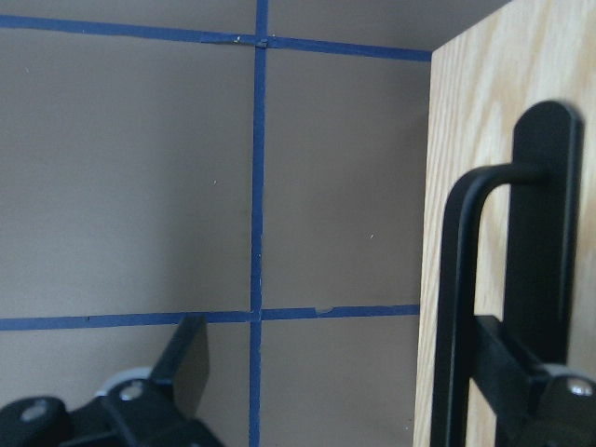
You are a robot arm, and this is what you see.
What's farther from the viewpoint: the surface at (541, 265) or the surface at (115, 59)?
the surface at (115, 59)
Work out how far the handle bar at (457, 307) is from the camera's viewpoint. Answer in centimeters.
about 14 centimetres
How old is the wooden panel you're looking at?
I can't tell from the photo
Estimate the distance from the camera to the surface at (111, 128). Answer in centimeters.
about 35 centimetres
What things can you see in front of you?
A handle, a wooden panel, blue lines on a grey surface, gripper fingers
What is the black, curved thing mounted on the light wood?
A handle
